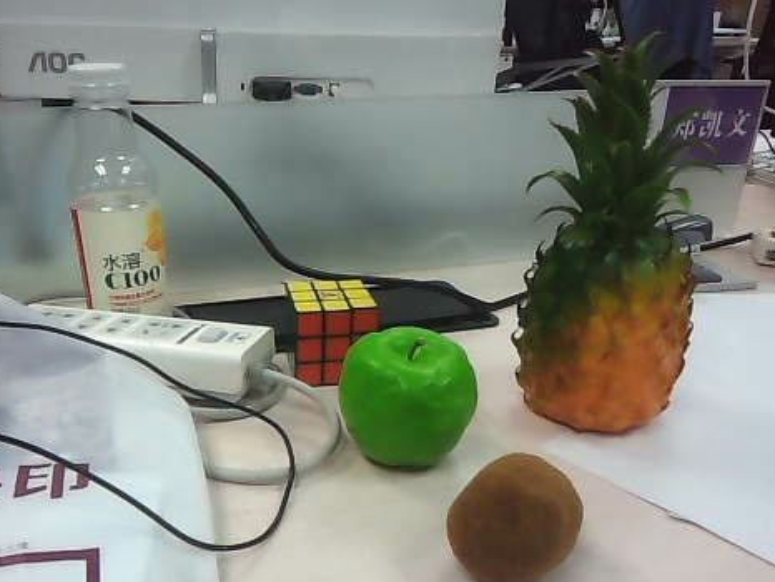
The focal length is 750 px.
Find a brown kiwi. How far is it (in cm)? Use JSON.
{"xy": [513, 519], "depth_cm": 32.4}
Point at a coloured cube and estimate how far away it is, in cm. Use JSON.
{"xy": [331, 331], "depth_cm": 50.6}
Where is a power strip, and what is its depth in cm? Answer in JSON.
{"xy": [155, 341], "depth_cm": 48.8}
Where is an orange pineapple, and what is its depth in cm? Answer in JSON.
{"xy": [604, 306], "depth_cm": 42.3}
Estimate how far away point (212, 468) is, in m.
0.427
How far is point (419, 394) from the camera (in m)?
0.398
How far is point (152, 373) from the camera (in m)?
0.462
